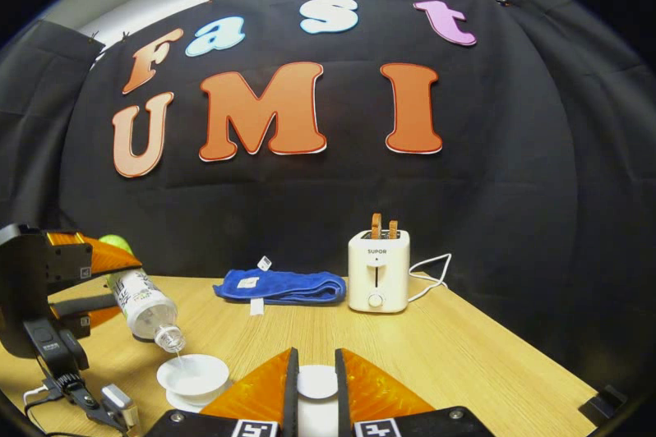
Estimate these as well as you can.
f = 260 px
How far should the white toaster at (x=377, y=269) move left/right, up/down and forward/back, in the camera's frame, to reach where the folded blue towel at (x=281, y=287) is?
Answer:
192 millimeters to the left, then 66 millimeters down, then 137 millimeters forward
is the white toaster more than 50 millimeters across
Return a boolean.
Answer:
True
